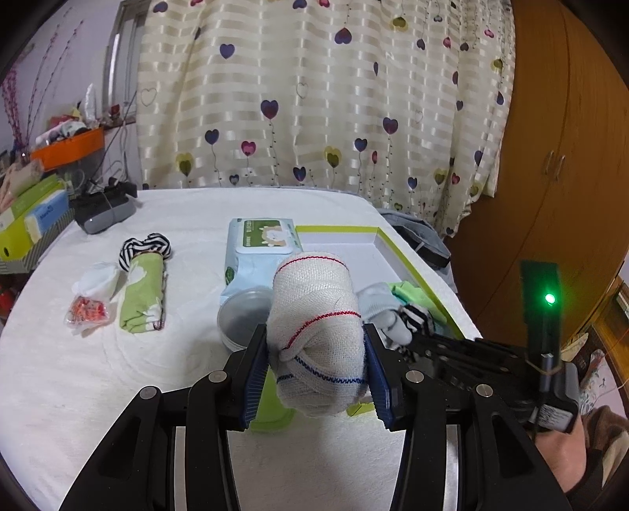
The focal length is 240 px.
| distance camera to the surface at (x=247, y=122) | 613 millimeters |
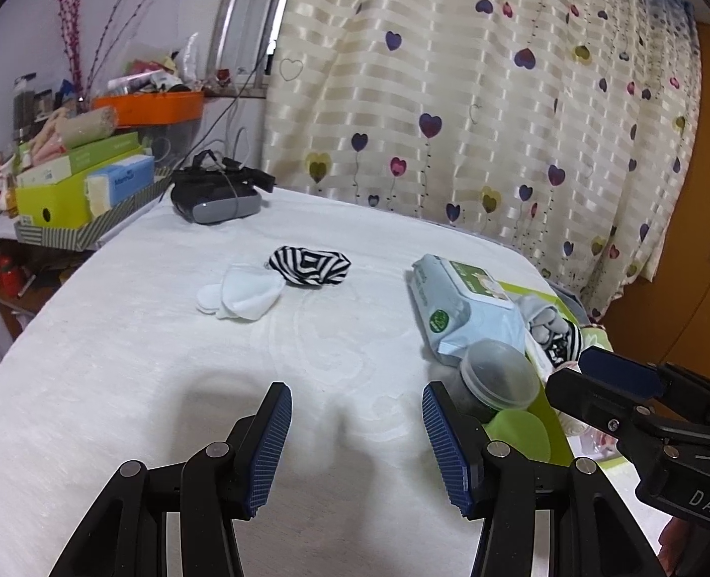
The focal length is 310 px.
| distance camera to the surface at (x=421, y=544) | 146 millimeters |
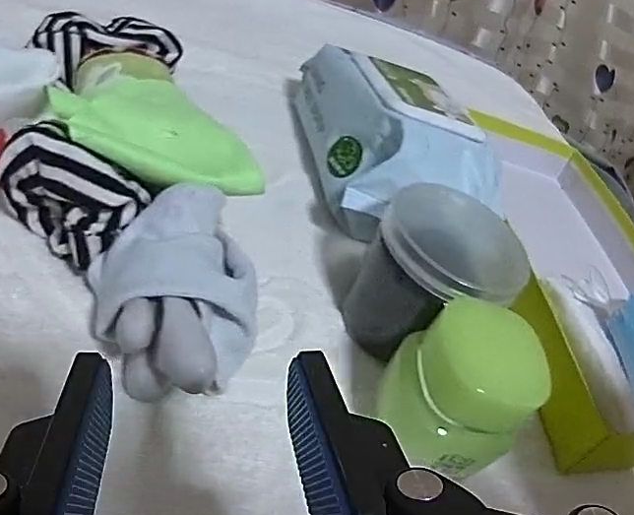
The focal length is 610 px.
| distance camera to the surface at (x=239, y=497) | 195 millimeters |
